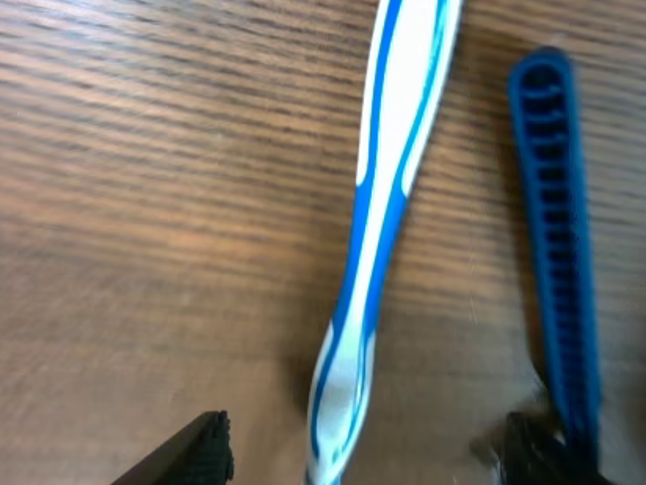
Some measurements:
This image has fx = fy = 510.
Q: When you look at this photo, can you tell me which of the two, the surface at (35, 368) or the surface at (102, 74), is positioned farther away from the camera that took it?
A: the surface at (35, 368)
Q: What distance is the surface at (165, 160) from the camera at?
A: approx. 104 millimeters
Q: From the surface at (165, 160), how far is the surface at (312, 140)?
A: approx. 30 millimeters
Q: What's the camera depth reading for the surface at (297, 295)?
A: approx. 117 millimeters
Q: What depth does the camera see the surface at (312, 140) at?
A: approx. 102 millimeters
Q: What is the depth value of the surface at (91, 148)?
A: approx. 104 millimeters
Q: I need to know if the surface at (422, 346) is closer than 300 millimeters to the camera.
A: yes
